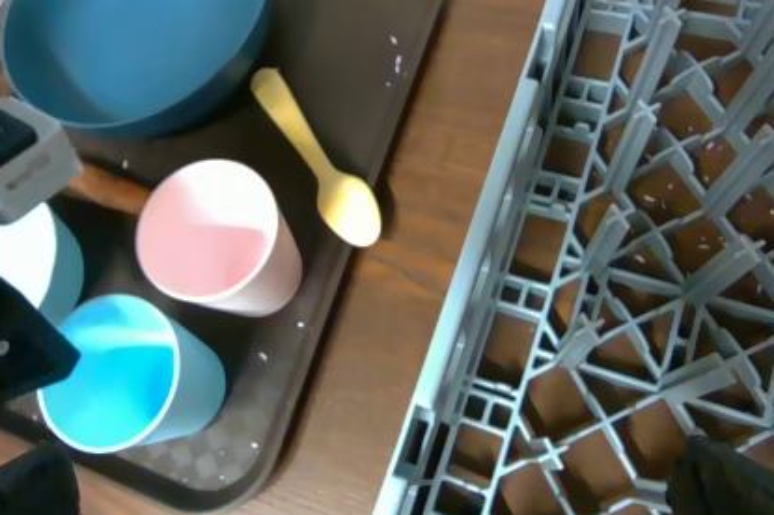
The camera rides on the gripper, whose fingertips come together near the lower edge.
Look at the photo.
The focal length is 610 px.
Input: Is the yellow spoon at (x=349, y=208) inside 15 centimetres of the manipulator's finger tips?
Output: Nope.
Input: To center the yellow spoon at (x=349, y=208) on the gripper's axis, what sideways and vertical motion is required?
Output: 0.9 centimetres left / 4.6 centimetres down.
